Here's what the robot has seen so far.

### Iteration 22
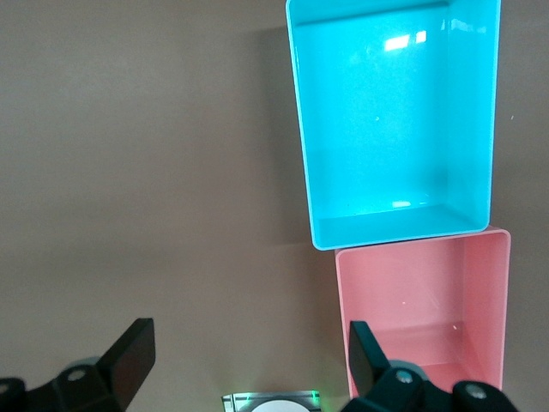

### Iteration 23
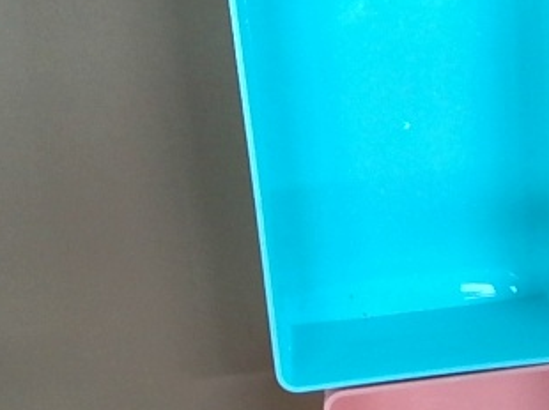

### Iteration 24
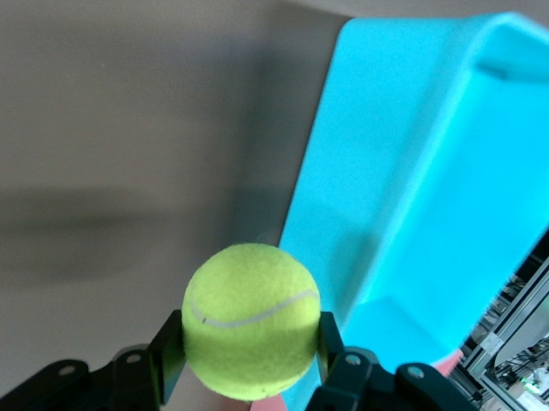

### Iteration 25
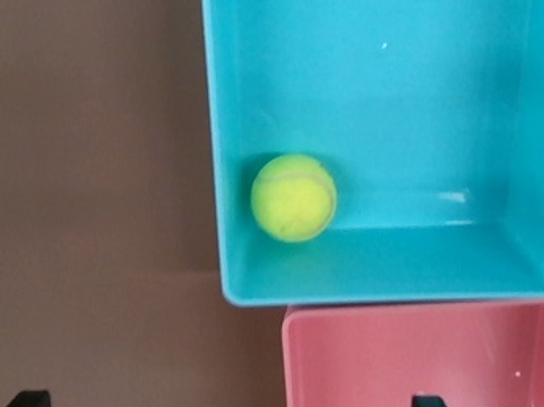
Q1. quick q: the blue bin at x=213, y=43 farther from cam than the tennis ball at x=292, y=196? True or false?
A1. false

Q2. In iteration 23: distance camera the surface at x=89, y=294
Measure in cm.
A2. around 55.2cm

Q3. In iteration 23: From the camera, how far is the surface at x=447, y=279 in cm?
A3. around 56.5cm

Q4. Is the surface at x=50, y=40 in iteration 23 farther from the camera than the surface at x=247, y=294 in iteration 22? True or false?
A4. false

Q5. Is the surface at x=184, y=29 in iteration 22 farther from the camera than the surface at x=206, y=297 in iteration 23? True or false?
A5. false

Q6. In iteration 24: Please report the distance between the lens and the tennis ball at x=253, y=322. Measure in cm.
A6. around 13.1cm

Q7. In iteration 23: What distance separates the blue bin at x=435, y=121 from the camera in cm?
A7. around 54.1cm

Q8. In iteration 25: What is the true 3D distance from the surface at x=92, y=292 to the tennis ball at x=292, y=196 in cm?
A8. around 21.8cm

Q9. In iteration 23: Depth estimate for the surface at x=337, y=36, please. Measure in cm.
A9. around 52.6cm

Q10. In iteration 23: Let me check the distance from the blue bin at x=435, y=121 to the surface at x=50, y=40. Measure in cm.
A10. around 30.1cm

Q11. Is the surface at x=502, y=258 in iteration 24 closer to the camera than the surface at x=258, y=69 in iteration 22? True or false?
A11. true

